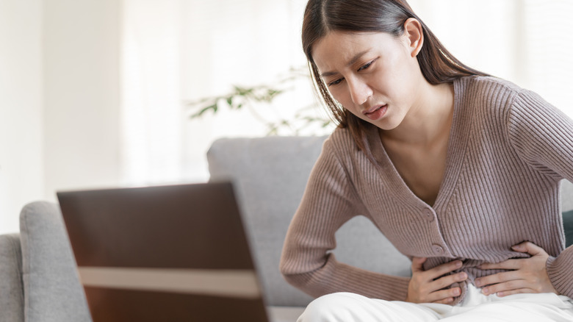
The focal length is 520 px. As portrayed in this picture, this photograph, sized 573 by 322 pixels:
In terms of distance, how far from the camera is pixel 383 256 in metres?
1.53

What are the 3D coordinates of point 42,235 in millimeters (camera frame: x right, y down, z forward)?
(-586, 179, 1240)

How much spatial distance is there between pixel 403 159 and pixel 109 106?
2.31 metres

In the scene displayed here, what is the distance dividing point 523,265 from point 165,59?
90.2 inches

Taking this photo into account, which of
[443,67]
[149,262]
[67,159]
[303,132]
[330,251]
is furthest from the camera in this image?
[67,159]

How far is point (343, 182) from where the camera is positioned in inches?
47.7

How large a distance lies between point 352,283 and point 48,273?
74 centimetres

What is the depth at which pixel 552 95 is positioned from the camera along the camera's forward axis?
208 centimetres

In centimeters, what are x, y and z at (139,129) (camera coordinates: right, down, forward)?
(-83, -18, 291)

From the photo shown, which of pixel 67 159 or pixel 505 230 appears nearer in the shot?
pixel 505 230

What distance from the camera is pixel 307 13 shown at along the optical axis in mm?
1063

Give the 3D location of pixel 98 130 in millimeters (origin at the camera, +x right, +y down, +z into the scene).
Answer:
(-1118, -182, 3070)

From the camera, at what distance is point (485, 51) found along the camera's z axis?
2203 mm

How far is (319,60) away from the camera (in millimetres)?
1047

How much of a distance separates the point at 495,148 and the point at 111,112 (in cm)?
249

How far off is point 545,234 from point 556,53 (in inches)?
51.2

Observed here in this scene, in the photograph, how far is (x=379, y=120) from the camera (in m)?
1.04

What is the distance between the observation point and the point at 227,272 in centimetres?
55

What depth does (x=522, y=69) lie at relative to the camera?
2150 millimetres

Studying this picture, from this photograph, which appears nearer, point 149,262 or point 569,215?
point 149,262

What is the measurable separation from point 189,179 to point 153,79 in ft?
1.95

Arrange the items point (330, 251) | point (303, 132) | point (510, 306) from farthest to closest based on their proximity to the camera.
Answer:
point (303, 132)
point (330, 251)
point (510, 306)

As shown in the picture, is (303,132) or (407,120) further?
(303,132)
